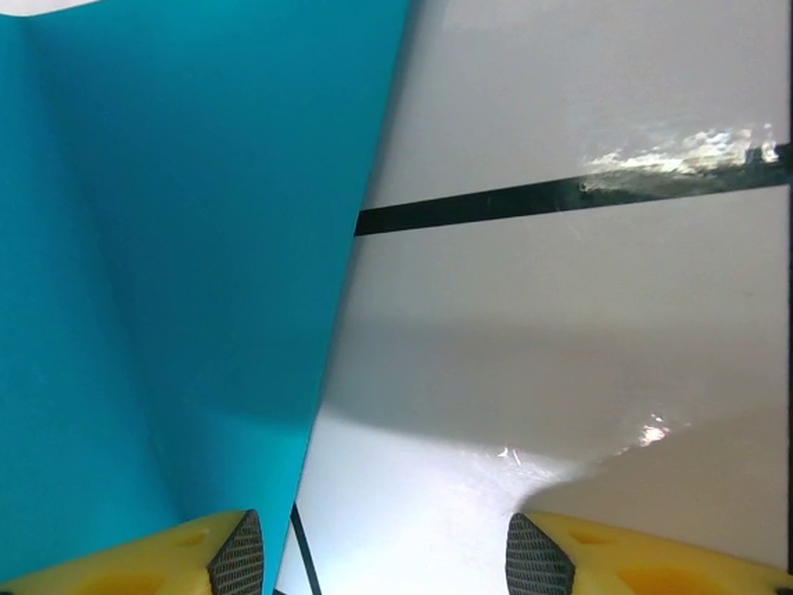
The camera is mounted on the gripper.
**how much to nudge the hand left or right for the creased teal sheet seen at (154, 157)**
Left by 4.6 centimeters.

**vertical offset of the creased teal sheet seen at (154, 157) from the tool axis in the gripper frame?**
Up by 5.5 centimeters.

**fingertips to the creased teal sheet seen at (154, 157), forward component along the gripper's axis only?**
4.3 centimeters.

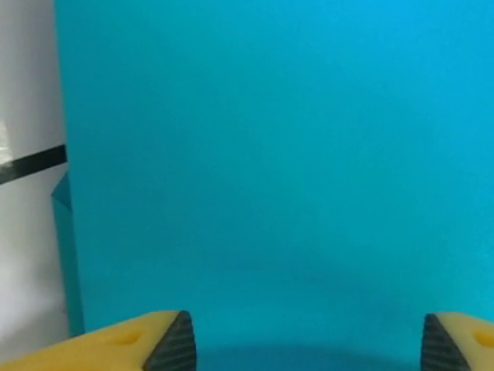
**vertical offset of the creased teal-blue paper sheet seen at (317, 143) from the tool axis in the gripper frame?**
Up by 2.9 centimeters.

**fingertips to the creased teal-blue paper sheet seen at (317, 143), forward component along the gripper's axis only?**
1.8 centimeters.

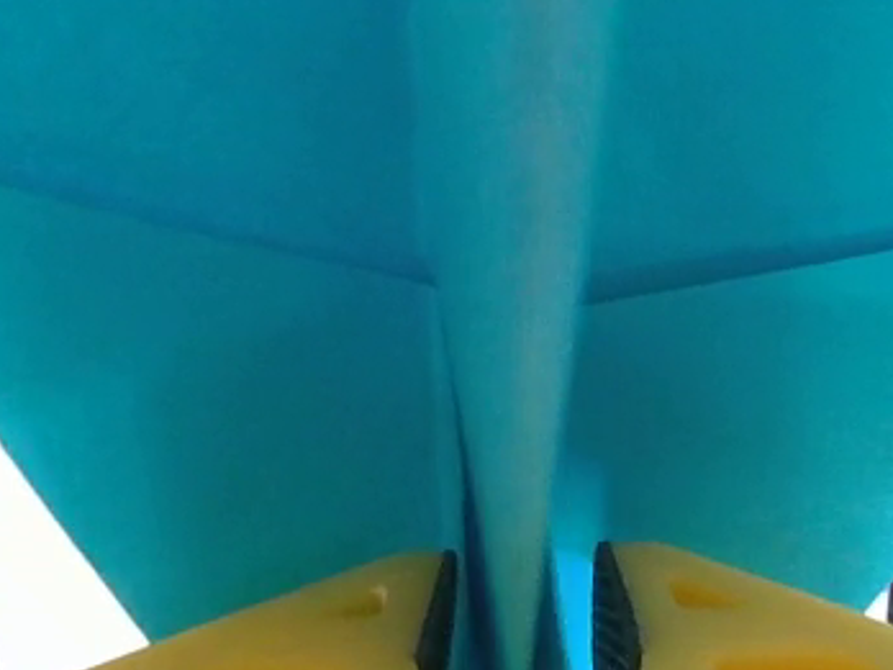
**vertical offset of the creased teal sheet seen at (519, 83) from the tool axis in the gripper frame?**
Up by 4.5 centimeters.

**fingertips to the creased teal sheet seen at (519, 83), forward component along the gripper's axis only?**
1.3 centimeters.

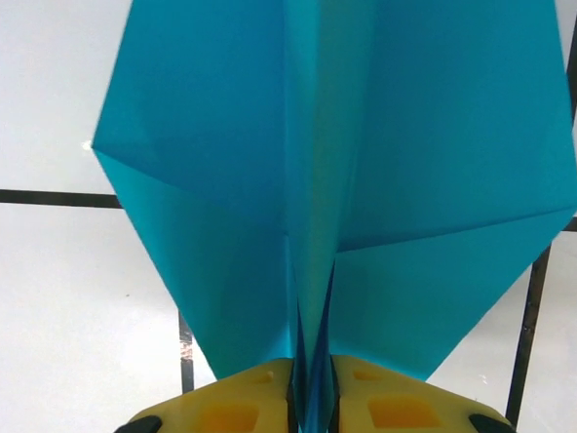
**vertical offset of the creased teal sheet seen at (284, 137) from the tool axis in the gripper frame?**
Up by 5.1 centimeters.

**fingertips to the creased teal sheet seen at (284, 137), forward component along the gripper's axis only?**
2.7 centimeters.

